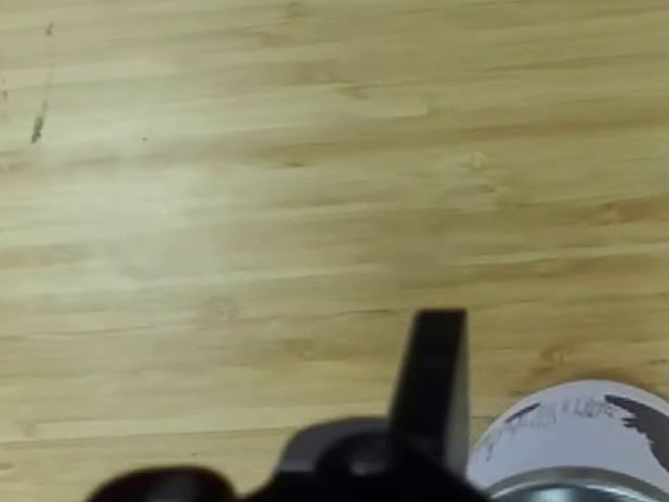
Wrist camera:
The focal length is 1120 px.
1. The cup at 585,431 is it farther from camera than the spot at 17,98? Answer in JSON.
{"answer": false}
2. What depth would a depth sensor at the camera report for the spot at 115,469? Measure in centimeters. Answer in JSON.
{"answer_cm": 41}
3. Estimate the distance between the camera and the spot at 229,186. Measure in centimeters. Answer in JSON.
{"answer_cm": 38}
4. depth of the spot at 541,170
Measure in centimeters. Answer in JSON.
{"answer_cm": 35}
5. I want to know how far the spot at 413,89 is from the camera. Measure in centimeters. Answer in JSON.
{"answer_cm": 36}
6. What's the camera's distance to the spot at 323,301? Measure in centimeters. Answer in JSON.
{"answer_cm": 38}
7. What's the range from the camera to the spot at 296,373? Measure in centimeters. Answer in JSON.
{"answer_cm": 39}
